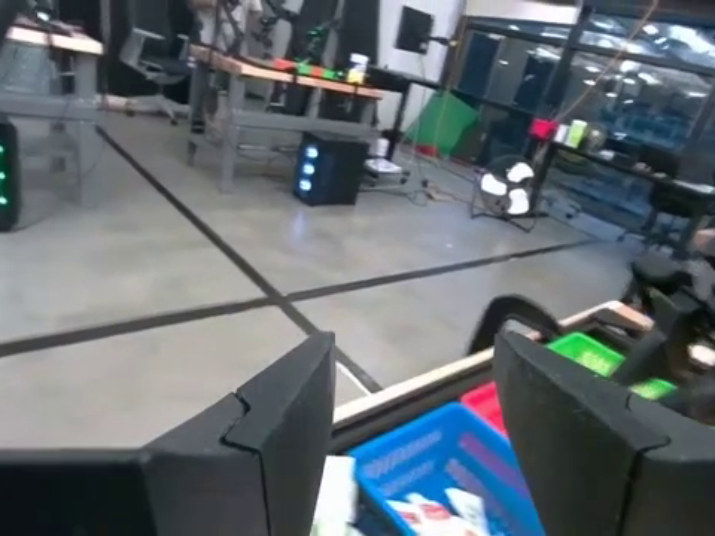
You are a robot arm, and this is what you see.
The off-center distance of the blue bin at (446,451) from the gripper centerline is 4.2cm right.
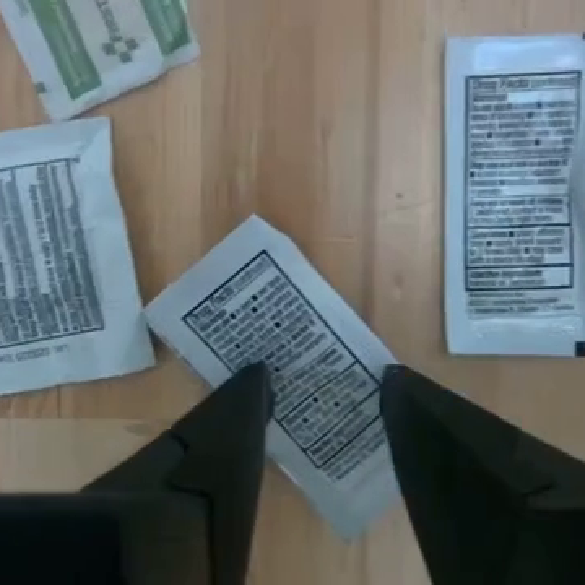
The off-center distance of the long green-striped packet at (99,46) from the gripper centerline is 4.2cm left.
